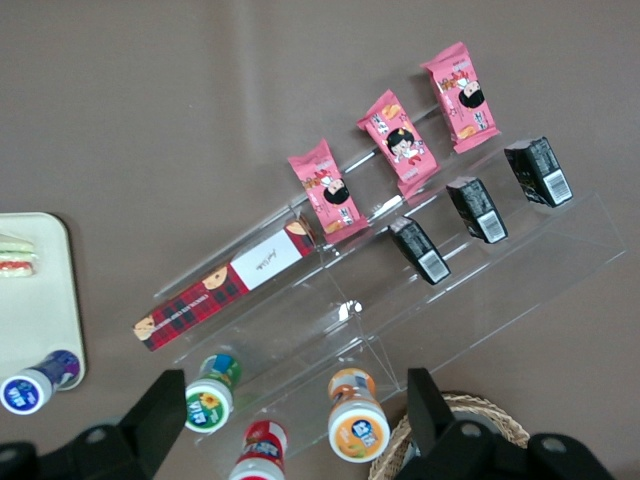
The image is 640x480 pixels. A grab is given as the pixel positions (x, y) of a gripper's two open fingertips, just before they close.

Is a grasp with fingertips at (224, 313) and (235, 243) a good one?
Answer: Yes

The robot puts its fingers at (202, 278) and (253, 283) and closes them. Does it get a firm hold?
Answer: No

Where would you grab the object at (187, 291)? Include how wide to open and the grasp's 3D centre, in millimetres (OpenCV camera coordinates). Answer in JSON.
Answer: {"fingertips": [[213, 260], [242, 302]], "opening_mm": 64, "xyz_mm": [-119, 50, 476]}

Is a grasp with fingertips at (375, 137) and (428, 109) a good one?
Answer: No

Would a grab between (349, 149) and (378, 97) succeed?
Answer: No

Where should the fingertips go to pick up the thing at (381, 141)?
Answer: [[374, 161], [418, 131]]

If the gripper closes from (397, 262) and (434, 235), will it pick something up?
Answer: Yes

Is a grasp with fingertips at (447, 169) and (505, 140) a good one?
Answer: No

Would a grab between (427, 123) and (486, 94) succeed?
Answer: Yes

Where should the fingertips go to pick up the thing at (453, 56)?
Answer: [[419, 111], [484, 82]]

